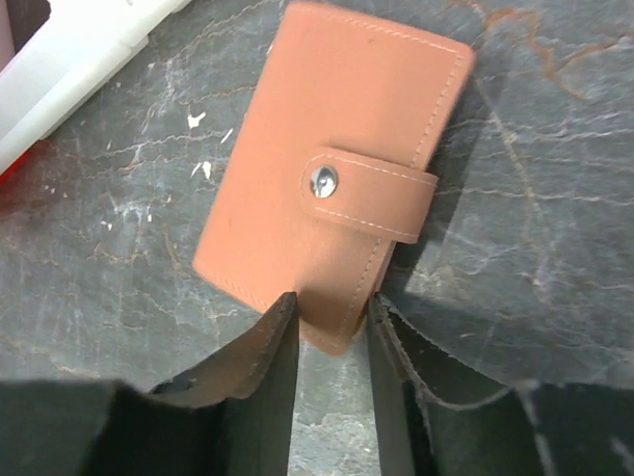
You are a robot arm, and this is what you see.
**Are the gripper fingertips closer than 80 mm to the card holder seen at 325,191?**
yes

